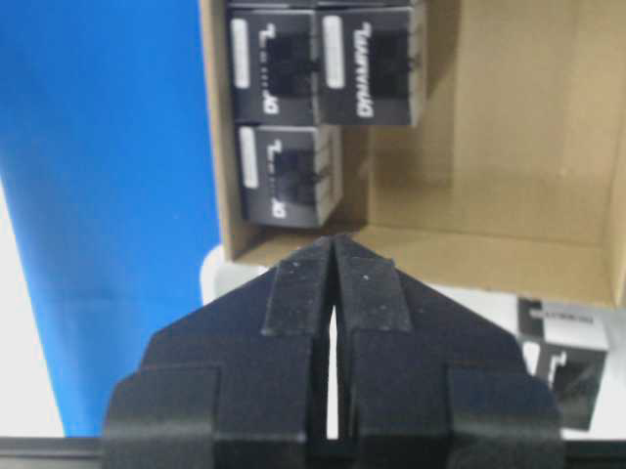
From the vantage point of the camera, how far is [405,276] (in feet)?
0.39

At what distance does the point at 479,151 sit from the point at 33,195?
1.082 feet

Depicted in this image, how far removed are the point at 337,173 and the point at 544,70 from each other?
0.13 meters

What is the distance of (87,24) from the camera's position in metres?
0.42

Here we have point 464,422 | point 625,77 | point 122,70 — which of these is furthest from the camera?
point 122,70

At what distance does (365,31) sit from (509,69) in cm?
9.2

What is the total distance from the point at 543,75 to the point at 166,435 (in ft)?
1.09

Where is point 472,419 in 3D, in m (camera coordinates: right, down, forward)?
(0.020, 0.022, 0.078)

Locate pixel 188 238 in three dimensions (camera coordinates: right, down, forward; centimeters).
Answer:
(-8.8, -0.3, 46.3)

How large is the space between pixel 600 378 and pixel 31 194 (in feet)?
1.35

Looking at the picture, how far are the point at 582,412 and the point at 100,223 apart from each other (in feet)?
1.16

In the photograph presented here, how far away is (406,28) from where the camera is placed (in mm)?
313

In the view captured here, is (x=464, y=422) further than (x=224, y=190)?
No

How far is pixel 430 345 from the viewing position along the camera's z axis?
0.09 m

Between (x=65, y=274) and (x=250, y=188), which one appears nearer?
(x=250, y=188)

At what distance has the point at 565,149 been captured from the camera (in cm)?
36.4

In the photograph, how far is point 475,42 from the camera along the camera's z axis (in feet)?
1.17

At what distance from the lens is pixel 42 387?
572 mm

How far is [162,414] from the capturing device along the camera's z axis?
7.9cm

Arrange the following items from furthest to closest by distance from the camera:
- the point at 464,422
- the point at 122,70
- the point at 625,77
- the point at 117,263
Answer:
the point at 117,263 → the point at 122,70 → the point at 625,77 → the point at 464,422

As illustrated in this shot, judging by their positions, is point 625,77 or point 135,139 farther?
point 135,139

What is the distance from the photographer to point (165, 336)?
3.53 inches

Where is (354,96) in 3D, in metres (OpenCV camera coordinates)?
(0.024, -0.077, 0.334)
